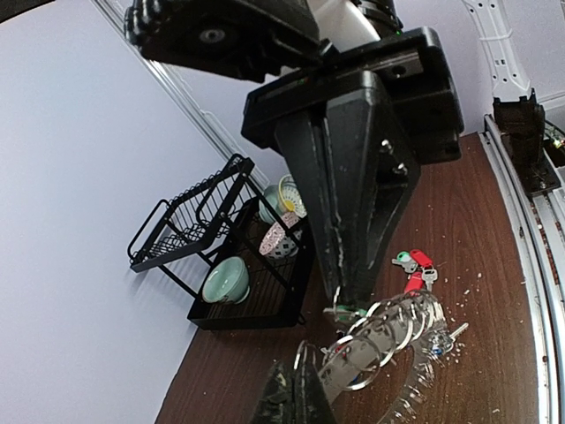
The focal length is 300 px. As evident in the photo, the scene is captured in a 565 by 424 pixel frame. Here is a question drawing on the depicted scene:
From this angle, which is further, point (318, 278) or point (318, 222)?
point (318, 278)

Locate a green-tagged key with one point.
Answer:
[352,310]

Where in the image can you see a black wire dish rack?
(212, 238)

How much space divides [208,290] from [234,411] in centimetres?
26.8

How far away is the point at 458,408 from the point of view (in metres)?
0.26

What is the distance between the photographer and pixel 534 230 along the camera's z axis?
0.35 metres

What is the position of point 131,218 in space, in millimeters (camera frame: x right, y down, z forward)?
(-379, -5, 634)

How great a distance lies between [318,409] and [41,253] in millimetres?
640

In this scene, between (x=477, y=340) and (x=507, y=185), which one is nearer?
(x=477, y=340)

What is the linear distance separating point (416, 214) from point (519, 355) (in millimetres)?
331

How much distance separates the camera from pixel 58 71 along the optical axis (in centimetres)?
51.7

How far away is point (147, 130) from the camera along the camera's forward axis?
719mm

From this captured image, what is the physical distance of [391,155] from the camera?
0.377 feet

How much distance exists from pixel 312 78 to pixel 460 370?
0.37 metres

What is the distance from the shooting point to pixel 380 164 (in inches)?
4.82

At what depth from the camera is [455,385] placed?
288 millimetres

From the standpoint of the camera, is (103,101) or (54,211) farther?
(103,101)

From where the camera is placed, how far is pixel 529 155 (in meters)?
0.40

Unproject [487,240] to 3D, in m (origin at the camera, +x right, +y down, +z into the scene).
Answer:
(0.310, 0.031, 0.398)
